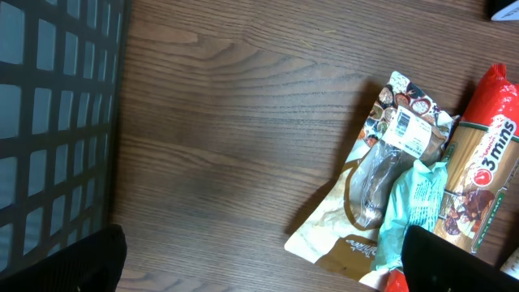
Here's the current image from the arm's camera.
Check whether the teal packet at pixel x=418, y=186 sits less than 0.4 meters away from the jaw tips. Format: JSON
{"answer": true}
How far away along the pointing direction is the white label at pixel x=408, y=133 from the gripper fingertips in meters? No need to be exact. Format: JSON
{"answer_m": 0.18}
what's the side-to-side gap from the fingers to the white label at pixel x=408, y=133
Measure in meters. No need to be exact. Format: JSON Positive means right.
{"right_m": 0.15}
